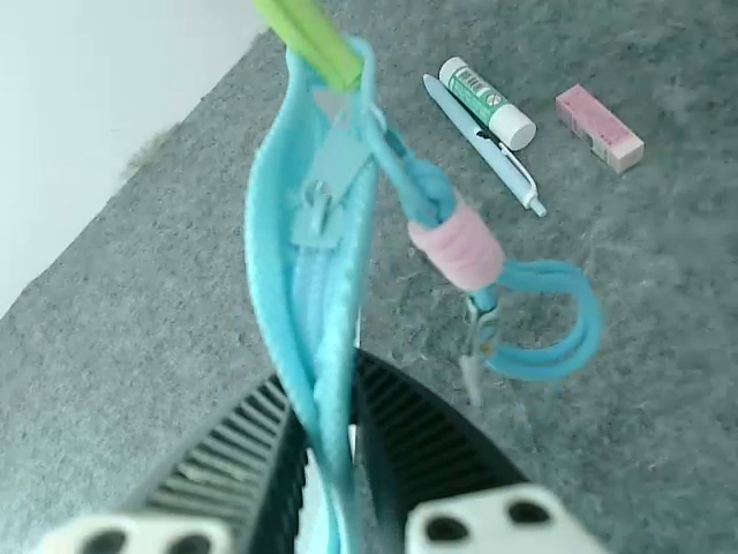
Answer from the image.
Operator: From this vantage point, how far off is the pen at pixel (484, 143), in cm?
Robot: approximately 32.3 cm
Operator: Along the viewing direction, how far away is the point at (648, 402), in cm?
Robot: approximately 23.8 cm
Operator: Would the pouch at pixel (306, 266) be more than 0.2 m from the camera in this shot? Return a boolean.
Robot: false
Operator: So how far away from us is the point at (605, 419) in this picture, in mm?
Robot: approximately 242 mm
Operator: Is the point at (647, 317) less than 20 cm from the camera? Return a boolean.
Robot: false
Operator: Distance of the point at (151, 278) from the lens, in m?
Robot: approximately 0.405 m
